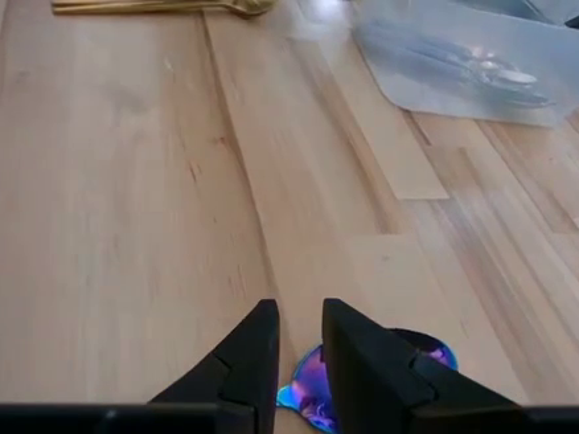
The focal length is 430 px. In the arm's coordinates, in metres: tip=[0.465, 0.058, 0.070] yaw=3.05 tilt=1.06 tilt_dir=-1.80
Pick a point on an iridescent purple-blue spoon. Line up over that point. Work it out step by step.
Iridescent purple-blue spoon: pixel (311, 388)
Spot straight below the gripper: (247, 410)
Error right in the image ≈ 0.024 m
Error up in the image ≈ 0.008 m
Image right, in the arm's axes = (cos(yaw), sin(yaw)) = (cos(3.05), sin(3.05)) = (-0.996, 0.091)
Image up, in the arm's axes = (-sin(yaw), cos(yaw)) = (-0.091, -0.996)
Move = error right × image right + error up × image up = 0.024 × (-0.996, 0.091) + 0.008 × (-0.091, -0.996) = (-0.025, -0.006) m
Target = tip + move = (0.465, 0.058) + (-0.025, -0.006) = (0.440, 0.052) m
Distance to move = √((-0.025)² + (-0.006)²) = 0.026 m
Lined up before moving (within 0.02 m)? 0.026 ≥ 0.02, so no
